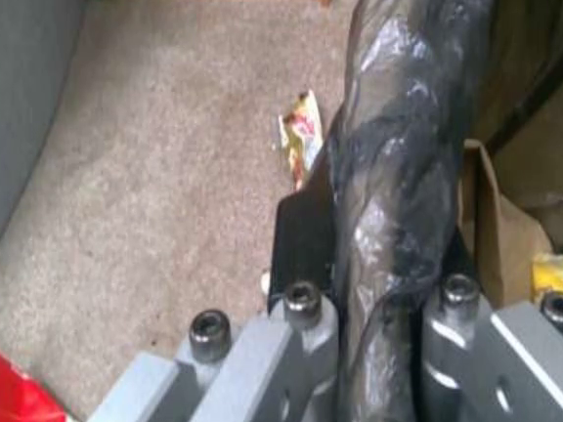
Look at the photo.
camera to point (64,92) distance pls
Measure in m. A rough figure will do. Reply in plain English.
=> Point (64,92) is at a depth of 0.75 m.
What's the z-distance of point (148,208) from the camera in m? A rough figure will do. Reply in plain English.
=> From where the picture was taken, point (148,208) is about 0.63 m away.
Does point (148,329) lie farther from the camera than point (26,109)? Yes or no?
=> no
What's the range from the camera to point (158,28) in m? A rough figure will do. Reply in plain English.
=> The estimated depth of point (158,28) from the camera is 0.79 m.
